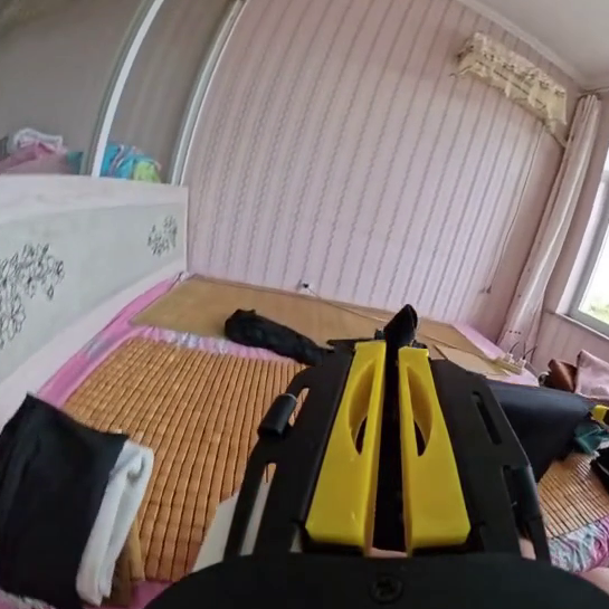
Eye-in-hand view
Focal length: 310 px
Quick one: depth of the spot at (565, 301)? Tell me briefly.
2.11 metres.

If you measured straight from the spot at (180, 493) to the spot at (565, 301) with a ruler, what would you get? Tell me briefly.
3.02 metres or so.

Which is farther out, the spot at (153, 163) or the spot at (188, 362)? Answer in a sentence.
It would be the spot at (153, 163).

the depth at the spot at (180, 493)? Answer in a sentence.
The depth is 0.62 metres.

